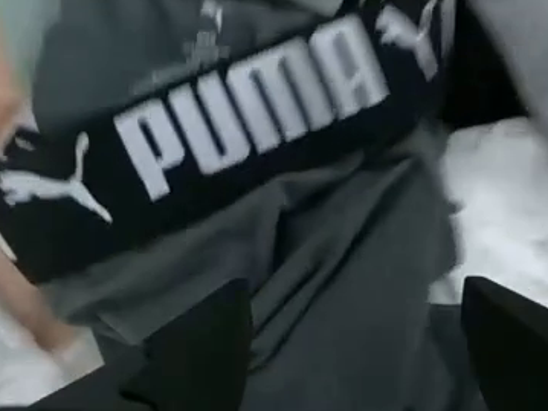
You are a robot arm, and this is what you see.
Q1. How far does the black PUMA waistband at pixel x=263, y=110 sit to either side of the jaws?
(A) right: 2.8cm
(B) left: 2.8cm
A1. (B)

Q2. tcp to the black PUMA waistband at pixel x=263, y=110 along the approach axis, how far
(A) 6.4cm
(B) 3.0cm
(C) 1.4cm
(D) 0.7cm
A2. (A)

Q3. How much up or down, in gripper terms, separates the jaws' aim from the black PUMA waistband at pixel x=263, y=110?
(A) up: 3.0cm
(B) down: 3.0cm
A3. (A)

